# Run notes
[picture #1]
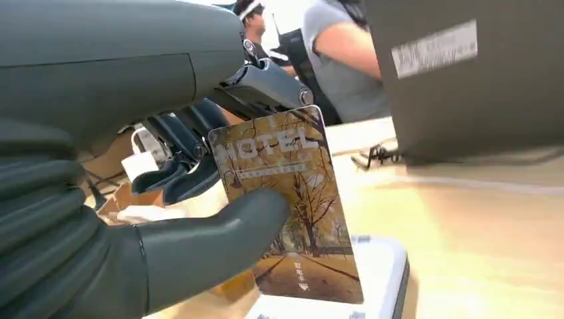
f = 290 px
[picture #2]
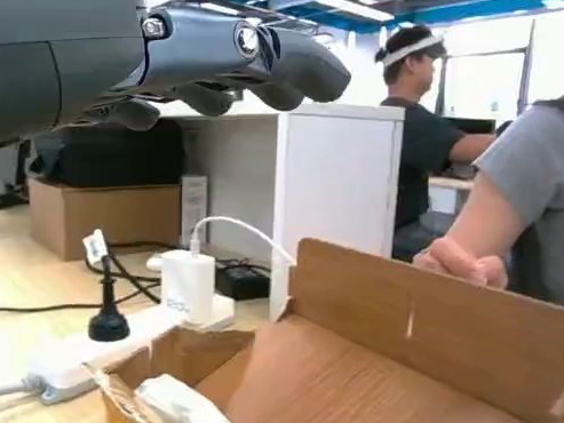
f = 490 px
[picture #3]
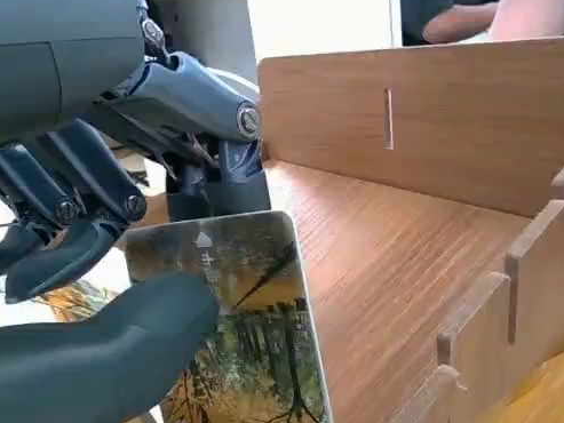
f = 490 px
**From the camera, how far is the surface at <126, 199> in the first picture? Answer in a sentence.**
Seen from the camera, the surface at <126, 199> in the first picture lies at a depth of 0.346 m.

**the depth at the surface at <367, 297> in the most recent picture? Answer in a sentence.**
The surface at <367, 297> in the most recent picture is at a depth of 0.196 m.

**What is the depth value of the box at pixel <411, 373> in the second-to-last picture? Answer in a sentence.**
The box at pixel <411, 373> in the second-to-last picture has a depth from the camera of 0.289 m.

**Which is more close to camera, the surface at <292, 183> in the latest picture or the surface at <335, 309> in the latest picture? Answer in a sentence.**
Looking at the surface at <292, 183> in the latest picture and the surface at <335, 309> in the latest picture, what sits nearer the lens is the surface at <335, 309> in the latest picture.

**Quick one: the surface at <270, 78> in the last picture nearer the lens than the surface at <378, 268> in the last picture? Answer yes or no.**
No

